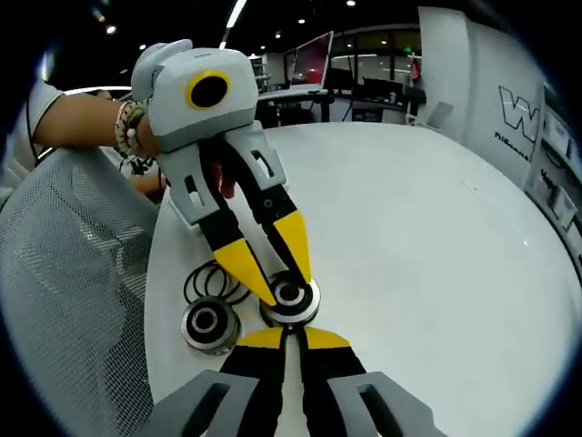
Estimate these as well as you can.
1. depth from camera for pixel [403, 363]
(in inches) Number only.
3.8
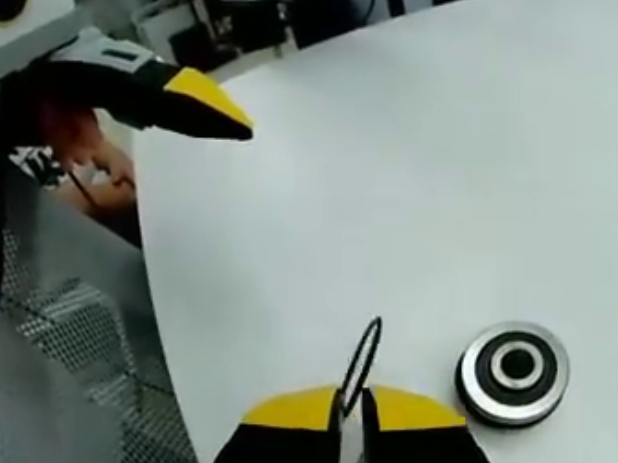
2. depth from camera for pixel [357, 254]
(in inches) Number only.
8.4
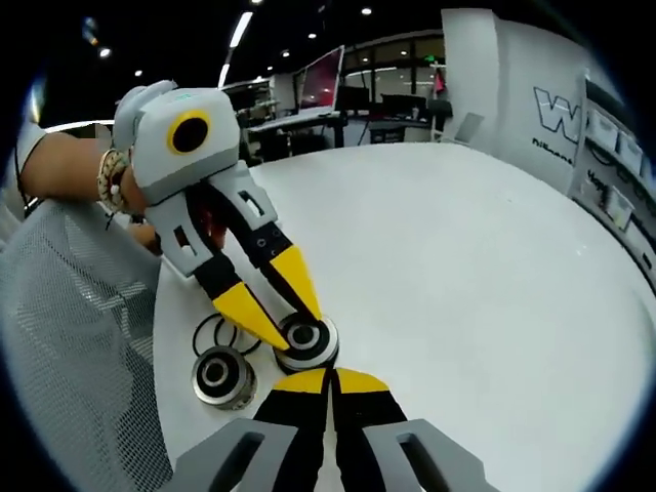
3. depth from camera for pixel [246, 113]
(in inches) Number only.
113.4
